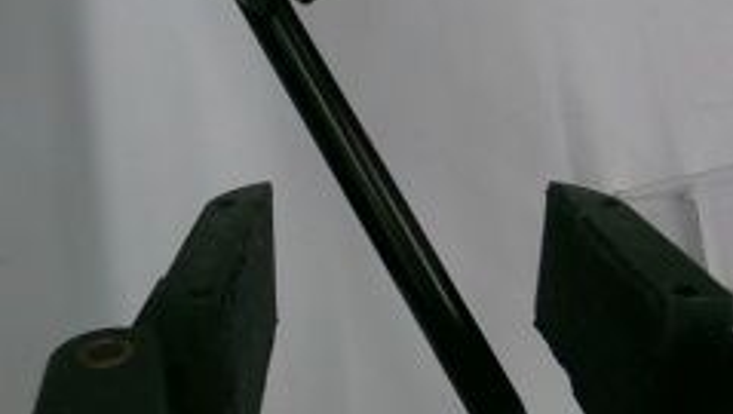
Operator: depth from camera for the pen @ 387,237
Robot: 0.098 m
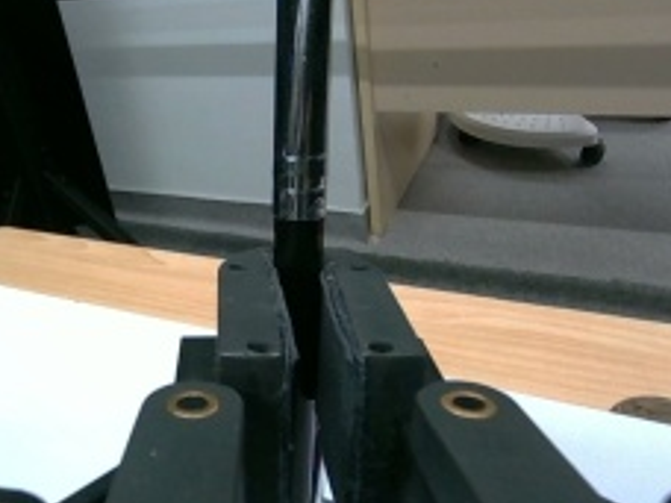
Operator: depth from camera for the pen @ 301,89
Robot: 0.095 m
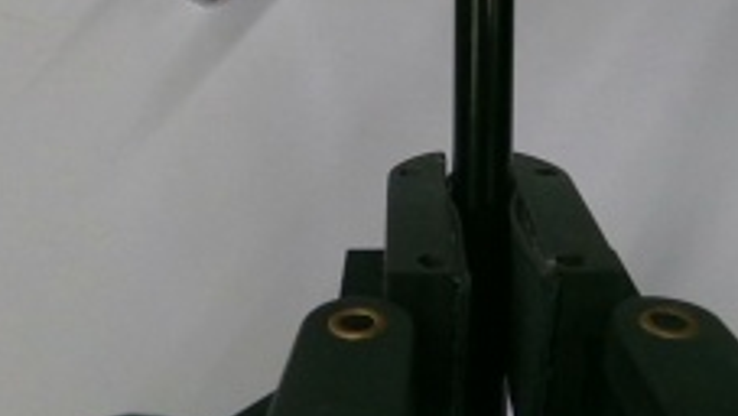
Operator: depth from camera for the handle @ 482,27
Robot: 0.078 m
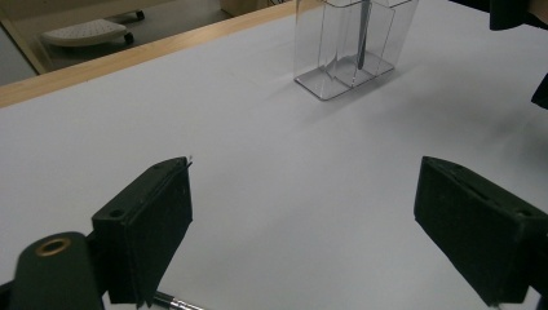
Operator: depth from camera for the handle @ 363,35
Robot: 0.276 m
